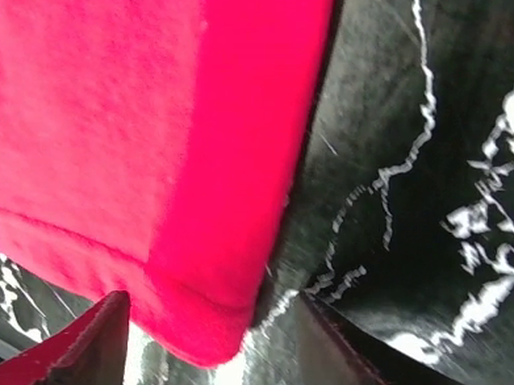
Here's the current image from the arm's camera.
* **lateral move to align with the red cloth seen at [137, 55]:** Left by 0.020 metres.
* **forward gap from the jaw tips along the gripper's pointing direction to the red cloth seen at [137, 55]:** 0.048 metres.
